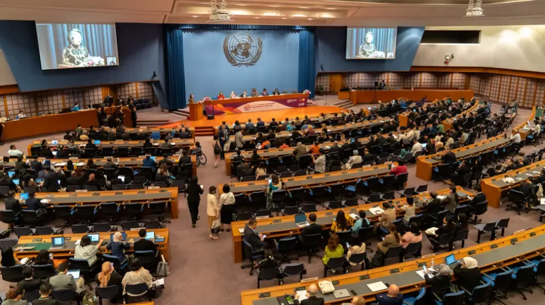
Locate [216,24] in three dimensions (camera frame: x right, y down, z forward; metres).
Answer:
(-3.58, -8.21, 26.56)

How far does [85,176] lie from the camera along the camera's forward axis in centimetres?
1269

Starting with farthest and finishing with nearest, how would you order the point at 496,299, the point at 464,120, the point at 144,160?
1. the point at 464,120
2. the point at 144,160
3. the point at 496,299

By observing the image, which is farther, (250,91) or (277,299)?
(250,91)

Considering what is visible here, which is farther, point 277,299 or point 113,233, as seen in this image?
point 113,233

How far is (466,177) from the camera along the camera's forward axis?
1346 cm

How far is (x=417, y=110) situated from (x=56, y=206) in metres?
18.8

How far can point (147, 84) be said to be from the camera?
2825 cm

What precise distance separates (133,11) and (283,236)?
50.7 ft

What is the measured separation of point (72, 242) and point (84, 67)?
16354mm

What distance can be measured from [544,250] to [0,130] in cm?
2199

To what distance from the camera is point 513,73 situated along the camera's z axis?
101 ft

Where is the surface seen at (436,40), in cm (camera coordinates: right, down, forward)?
(1370, -934, 3459)

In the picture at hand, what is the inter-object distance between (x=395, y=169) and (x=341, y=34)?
833 inches

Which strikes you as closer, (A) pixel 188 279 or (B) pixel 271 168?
(A) pixel 188 279

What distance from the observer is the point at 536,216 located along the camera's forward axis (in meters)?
12.0

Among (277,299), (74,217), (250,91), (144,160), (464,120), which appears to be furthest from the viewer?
(250,91)

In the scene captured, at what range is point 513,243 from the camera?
873 cm

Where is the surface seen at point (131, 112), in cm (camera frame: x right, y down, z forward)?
(-781, -221, 2292)

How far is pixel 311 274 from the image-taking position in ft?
29.5

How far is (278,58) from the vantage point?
100.0 ft

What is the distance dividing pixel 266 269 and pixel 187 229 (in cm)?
388

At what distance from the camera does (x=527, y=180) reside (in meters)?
12.5
